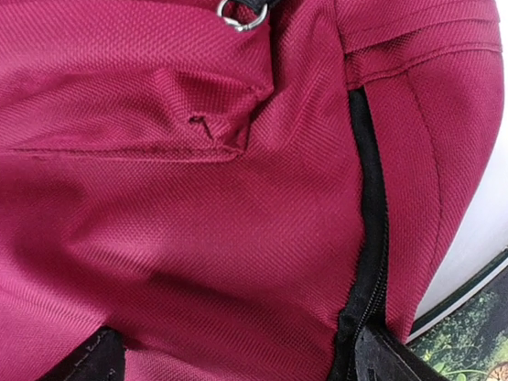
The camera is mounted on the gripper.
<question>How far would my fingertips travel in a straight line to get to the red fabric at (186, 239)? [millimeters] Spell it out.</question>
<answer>forty millimetres</answer>
